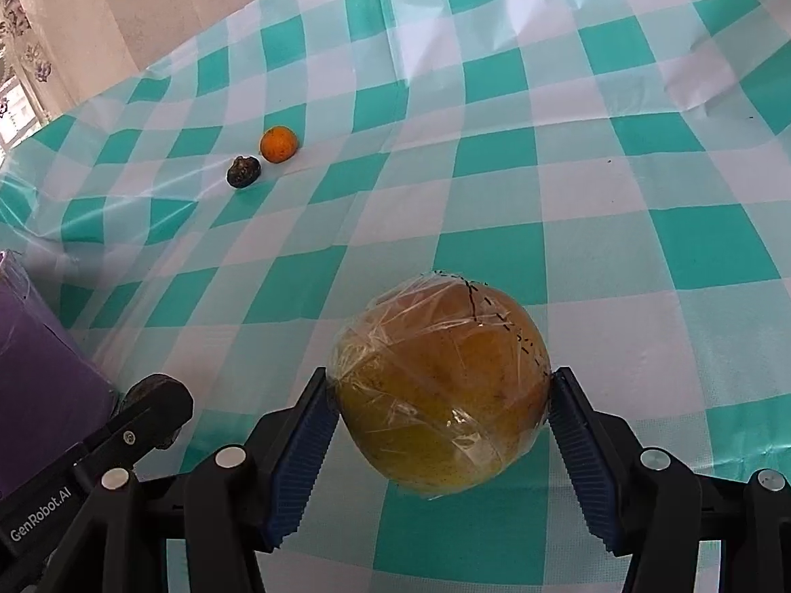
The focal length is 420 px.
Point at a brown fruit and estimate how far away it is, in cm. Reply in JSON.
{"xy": [442, 372], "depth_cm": 10.0}
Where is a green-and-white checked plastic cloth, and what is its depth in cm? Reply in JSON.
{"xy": [706, 142], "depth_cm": 23.2}
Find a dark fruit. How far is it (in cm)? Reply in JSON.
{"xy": [243, 169], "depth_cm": 36.8}
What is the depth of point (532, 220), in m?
0.222
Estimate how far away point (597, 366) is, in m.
0.150
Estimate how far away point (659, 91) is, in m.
0.278
